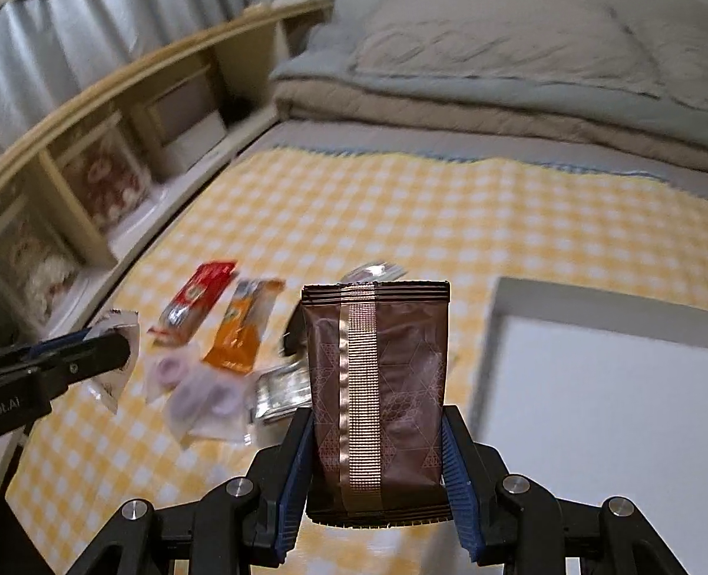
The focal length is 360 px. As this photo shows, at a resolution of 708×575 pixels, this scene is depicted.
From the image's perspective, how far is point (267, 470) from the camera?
0.08m

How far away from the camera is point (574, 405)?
0.825 feet

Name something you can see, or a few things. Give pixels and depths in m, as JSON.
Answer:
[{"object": "brown snack packet", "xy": [378, 390], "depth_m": 0.099}, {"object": "white tray", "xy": [617, 408], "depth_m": 0.237}]

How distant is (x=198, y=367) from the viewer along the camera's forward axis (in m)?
0.35

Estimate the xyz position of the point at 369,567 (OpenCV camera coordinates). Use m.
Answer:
(0.008, 0.200, 0.206)

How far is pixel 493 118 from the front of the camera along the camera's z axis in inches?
25.71

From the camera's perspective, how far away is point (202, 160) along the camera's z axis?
0.74 meters

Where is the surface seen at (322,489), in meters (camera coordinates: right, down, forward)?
(-0.010, 0.060, 0.097)

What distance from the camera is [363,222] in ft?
1.60

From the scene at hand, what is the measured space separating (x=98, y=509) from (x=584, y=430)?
0.47 metres

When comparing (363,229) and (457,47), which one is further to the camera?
(457,47)

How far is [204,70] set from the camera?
677mm

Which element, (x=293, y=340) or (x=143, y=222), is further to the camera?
(x=143, y=222)

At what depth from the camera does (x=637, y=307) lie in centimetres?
26.4

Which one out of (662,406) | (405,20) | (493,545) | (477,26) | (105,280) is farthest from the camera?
(405,20)

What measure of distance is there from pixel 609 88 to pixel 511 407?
703 millimetres

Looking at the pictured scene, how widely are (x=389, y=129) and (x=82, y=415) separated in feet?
2.44

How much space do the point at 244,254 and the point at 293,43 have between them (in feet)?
2.46
